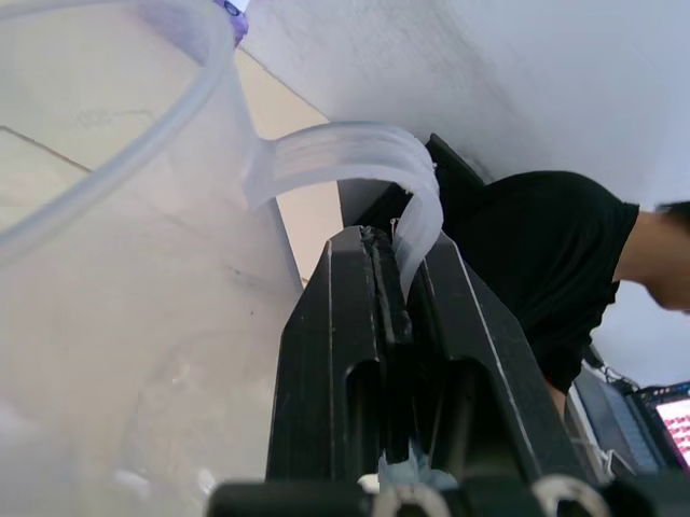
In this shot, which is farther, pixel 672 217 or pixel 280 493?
pixel 672 217

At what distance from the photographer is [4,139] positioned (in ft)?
0.78

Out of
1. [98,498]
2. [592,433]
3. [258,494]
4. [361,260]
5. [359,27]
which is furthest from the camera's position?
[592,433]

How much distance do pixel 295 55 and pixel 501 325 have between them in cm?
72.2

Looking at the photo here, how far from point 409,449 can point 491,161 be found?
0.92 m

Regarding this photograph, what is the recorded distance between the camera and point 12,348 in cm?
18.3

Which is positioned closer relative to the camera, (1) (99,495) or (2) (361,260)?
(2) (361,260)

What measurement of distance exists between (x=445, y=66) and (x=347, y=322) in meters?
0.79

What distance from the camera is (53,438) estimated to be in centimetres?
18.5

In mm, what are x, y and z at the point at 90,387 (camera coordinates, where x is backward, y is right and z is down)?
(-199, -123, 63)

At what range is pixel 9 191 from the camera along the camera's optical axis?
217 millimetres

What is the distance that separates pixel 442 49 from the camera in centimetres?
72.3

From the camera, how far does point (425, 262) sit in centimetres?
6.8

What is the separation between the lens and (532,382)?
0.198 feet

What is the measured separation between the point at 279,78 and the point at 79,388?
63.5 cm

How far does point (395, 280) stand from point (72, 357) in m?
0.19

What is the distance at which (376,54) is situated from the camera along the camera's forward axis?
2.345 feet

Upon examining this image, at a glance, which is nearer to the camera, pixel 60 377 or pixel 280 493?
pixel 280 493

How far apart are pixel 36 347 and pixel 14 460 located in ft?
0.15

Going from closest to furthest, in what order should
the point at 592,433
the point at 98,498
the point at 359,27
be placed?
the point at 98,498 < the point at 359,27 < the point at 592,433

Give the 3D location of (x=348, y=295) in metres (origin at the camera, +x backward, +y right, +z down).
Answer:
(-0.063, 0.000, 0.006)

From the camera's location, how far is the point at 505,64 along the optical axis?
2.474 ft

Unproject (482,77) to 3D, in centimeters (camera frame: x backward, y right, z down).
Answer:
(-77.0, 25.2, -33.0)
